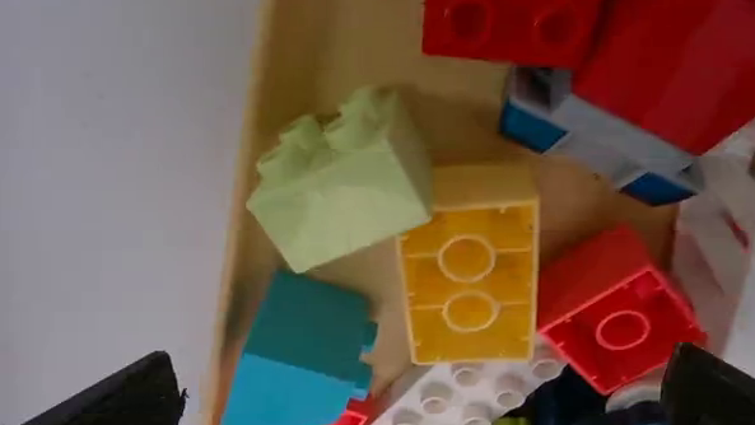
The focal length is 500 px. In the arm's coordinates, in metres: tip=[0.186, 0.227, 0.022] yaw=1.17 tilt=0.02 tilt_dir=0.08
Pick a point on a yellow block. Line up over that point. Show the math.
Yellow block: pixel (469, 299)
Spot straight below the gripper: (419, 286)
Gap right in the picture ≈ 0.012 m
Gap up in the picture ≈ -0.006 m
Picture right, in the arm's axes = (cos(yaw), sin(yaw)) = (cos(1.17), sin(1.17)) = (0.390, 0.921)
Picture up, in the arm's axes = (-sin(yaw), cos(yaw)) = (-0.921, 0.390)
Move = gap right × picture right + gap up × picture up = 0.012 × (0.390, 0.921) + (-0.006) × (-0.921, 0.390) = (0.010, 0.009) m
Goal = tip + move = (0.186, 0.227) + (0.010, 0.009) = (0.196, 0.236) m
Distance to move = √(0.010² + 0.009²) = 0.013 m
Lined up to begin with (within 0.02 m)? 0.013 < 0.02, so yes
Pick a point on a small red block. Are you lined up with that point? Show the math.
Small red block: pixel (621, 304)
Spot straight below the gripper: (419, 286)
Gap right in the picture ≈ 0.049 m
Gap up in the picture ≈ -0.006 m
Picture right, in the arm's axes = (cos(yaw), sin(yaw)) = (cos(1.17), sin(1.17)) = (0.390, 0.921)
Picture up, in the arm's axes = (-sin(yaw), cos(yaw)) = (-0.921, 0.390)
Move = gap right × picture right + gap up × picture up = 0.049 × (0.390, 0.921) + (-0.006) × (-0.921, 0.390) = (0.025, 0.043) m
Goal = tip + move = (0.186, 0.227) + (0.025, 0.043) = (0.211, 0.270) m
Distance to move = √(0.025² + 0.043²) = 0.050 m
Lined up (within 0.02 m)? 0.050 ≥ 0.02, so no
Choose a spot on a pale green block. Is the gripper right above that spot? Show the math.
Pale green block: pixel (346, 183)
Spot straight below the gripper: (419, 286)
Gap right in the picture ≈ -0.014 m
Gap up in the picture ≈ 0.031 m
Picture right, in the arm's axes = (cos(yaw), sin(yaw)) = (cos(1.17), sin(1.17)) = (0.390, 0.921)
Picture up, in the arm's axes = (-sin(yaw), cos(yaw)) = (-0.921, 0.390)
Move = gap right × picture right + gap up × picture up = -0.014 × (0.390, 0.921) + 0.031 × (-0.921, 0.390) = (-0.034, -0.001) m
Goal = tip + move = (0.186, 0.227) + (-0.034, -0.001) = (0.152, 0.226) m
Distance to move = √((-0.034)² + (-0.001)²) = 0.034 m
Lined up (within 0.02 m)? 0.034 ≥ 0.02, so no
